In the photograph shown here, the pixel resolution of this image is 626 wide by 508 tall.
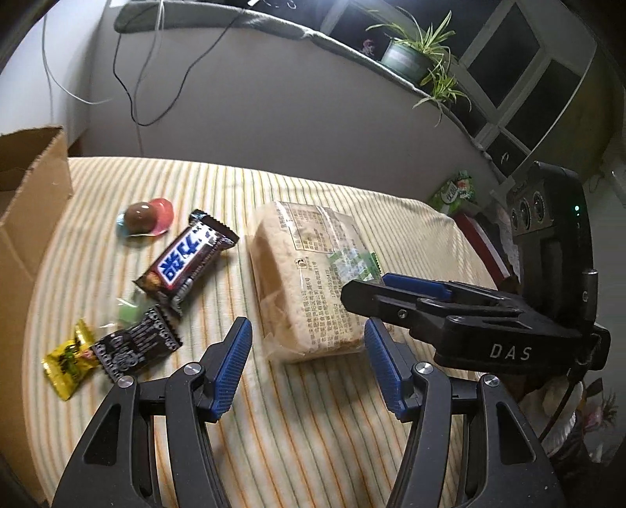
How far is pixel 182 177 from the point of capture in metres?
0.192

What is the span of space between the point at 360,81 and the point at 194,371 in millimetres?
616

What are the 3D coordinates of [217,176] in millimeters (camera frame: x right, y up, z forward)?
(-88, 81, 212)

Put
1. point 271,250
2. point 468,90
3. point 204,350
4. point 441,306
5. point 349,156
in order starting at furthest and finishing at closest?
point 468,90
point 349,156
point 271,250
point 204,350
point 441,306

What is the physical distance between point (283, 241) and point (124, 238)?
0.116m

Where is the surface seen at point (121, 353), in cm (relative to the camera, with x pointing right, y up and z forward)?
(-9.6, -4.9, 8.9)

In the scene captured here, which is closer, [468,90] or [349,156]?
[349,156]

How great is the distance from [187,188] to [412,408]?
0.219 metres

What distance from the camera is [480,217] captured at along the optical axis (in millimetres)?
899

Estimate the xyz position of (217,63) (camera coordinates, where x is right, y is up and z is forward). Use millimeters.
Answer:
(-184, 398, 342)

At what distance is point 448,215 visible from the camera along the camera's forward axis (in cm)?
79.3

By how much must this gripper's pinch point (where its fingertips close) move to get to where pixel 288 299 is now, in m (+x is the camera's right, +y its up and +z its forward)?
(-0.011, 0.012, 0.002)

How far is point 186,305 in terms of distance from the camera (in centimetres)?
13.4

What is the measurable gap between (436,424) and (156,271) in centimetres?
14.6

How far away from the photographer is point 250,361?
0.132 m

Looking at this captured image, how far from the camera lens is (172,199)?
17.4 cm

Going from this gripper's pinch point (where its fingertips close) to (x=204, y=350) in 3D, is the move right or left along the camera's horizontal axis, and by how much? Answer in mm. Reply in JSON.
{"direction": "left", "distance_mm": 60}

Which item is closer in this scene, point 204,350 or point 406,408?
point 406,408

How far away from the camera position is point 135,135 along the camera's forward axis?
39.8cm

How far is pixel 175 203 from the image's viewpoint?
173 mm

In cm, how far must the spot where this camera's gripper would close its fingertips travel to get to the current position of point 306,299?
1.2

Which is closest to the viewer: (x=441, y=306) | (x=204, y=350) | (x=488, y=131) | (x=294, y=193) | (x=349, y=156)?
(x=441, y=306)

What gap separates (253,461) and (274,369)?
0.197 ft

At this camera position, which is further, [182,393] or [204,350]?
[204,350]

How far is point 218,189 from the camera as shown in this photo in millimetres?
202

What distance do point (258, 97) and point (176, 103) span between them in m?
0.185

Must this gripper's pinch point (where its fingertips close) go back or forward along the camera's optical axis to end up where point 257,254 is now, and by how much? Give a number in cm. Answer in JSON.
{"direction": "forward", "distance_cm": 3.3}
